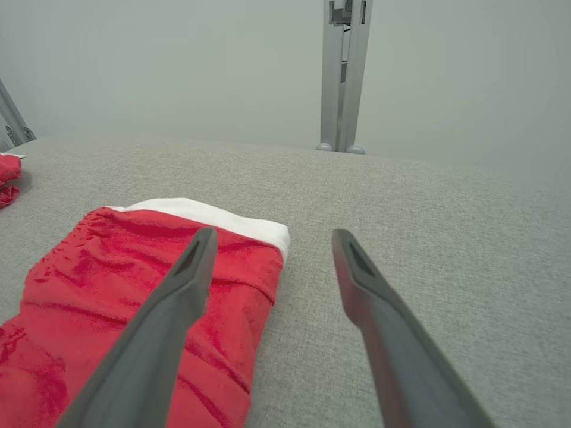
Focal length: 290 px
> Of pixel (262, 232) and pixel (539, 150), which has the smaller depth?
pixel (262, 232)
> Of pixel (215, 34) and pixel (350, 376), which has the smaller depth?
pixel (350, 376)
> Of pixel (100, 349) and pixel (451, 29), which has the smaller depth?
pixel (100, 349)
